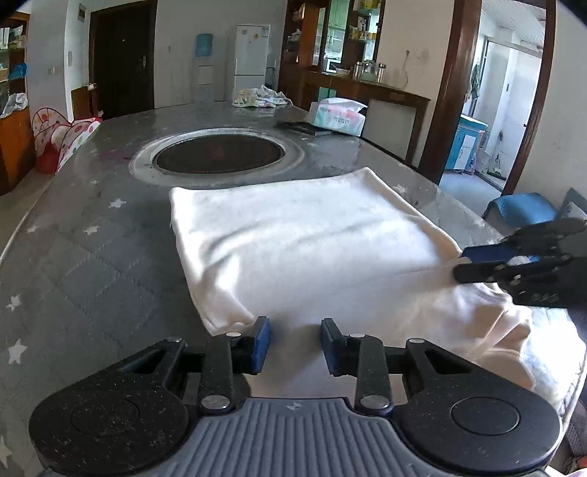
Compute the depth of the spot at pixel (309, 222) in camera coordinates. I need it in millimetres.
Roughly 280 mm
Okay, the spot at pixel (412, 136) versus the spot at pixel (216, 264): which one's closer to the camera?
The spot at pixel (216, 264)
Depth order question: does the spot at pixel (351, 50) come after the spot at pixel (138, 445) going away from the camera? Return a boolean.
True
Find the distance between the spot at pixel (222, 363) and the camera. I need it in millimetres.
Roughly 80 mm
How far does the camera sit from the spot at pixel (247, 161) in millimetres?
Roughly 420 mm
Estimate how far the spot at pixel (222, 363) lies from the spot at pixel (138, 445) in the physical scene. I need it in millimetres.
Roughly 42 mm
